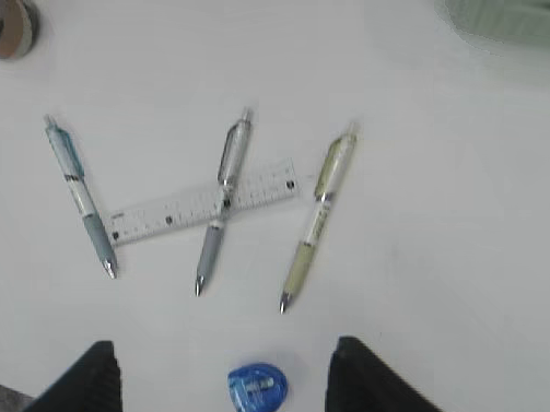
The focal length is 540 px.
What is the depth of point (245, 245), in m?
0.40
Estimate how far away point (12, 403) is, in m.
1.30
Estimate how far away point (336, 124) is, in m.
0.39
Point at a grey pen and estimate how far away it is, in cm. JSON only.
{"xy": [60, 139], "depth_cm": 43.9}
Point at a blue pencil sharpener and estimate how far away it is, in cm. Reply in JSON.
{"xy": [257, 385], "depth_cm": 38.0}
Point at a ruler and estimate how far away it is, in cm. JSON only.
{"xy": [271, 185], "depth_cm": 39.7}
